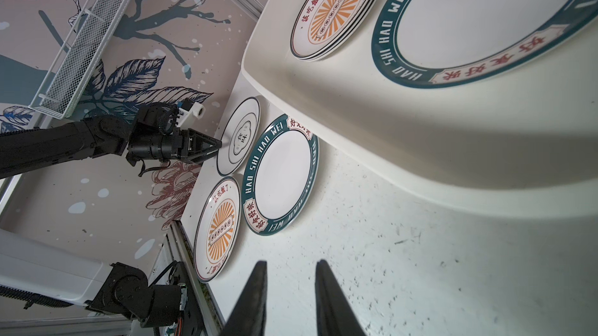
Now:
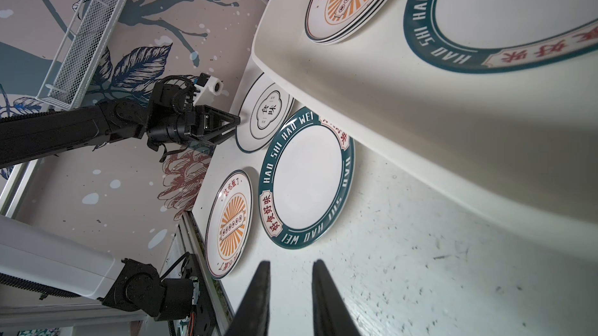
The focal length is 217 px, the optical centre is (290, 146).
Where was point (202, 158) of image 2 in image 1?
[191, 167]
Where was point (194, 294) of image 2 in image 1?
[182, 300]
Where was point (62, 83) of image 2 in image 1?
[55, 92]
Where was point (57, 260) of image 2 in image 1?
[46, 265]
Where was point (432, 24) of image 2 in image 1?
[394, 47]
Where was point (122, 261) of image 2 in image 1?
[111, 265]
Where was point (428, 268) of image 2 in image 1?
[390, 252]
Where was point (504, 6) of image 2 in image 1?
[446, 35]
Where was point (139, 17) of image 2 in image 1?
[133, 31]
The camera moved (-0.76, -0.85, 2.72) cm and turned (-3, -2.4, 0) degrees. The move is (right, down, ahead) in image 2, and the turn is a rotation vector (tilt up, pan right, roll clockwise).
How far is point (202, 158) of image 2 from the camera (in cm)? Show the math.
Match in image 1: (191, 167)
Lens distortion: small
Without the rotation = (191, 167) rotated by (3, 2.4, 0) degrees = (202, 155)
Parallax in y = 155 - 158 = -3 px, too small to triangulate
Depth: about 70.6 cm
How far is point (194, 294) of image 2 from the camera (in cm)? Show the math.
Match in image 1: (182, 300)
Lens distortion: small, but non-square pixels can throw off triangulation
Depth: about 42.0 cm
